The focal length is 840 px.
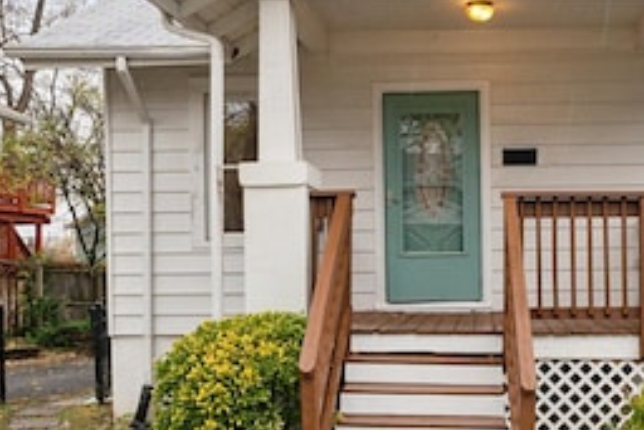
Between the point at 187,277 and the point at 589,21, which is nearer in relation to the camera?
the point at 589,21

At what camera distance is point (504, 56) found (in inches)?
298

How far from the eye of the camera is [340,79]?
7863mm

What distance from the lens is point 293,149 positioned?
5.96 meters

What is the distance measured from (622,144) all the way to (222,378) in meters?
4.29

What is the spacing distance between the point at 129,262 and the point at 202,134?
1.37 metres

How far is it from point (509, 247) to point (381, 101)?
277 cm

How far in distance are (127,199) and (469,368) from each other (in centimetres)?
397

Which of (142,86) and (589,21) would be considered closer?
(589,21)

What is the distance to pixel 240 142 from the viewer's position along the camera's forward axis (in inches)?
331

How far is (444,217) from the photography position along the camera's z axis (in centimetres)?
771

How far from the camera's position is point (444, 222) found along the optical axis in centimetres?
770

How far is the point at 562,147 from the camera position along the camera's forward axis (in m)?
7.48

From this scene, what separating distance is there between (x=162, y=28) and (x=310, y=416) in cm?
467

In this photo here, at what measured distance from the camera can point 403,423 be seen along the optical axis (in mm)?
5456

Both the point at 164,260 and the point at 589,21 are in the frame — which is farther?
the point at 164,260

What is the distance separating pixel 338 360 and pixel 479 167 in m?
2.72

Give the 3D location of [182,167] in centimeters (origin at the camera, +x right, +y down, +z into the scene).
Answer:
(-126, -45, 825)

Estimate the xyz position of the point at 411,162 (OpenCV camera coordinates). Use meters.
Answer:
(0.84, -0.49, 7.78)

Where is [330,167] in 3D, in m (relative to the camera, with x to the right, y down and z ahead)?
(0.11, -0.44, 7.85)

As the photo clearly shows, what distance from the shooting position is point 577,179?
7.45 meters
